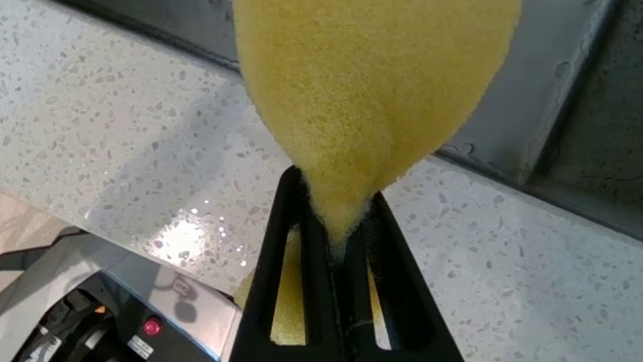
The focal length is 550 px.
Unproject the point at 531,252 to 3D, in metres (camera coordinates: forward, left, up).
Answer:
(0.269, -0.099, -0.034)

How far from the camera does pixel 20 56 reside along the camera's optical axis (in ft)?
0.90

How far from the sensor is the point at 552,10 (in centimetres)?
49.3

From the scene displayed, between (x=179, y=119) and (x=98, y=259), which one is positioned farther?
(x=98, y=259)

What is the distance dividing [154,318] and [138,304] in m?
0.04

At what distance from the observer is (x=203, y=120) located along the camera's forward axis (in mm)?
272

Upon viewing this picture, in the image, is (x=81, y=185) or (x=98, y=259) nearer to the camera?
(x=81, y=185)

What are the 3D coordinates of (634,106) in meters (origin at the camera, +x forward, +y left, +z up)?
(0.380, -0.204, 0.048)

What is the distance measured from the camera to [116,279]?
0.95 meters

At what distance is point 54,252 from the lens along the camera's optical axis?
38.47 inches

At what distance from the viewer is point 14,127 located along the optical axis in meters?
0.28

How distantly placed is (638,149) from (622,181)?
0.02 m

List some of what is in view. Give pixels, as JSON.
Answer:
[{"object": "sponge", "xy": [367, 39]}]

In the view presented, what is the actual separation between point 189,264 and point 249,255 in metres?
0.03

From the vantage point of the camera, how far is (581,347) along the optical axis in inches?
10.63

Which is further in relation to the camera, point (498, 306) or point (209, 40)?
point (209, 40)

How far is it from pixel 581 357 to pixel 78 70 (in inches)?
11.20

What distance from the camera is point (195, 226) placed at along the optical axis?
0.27m
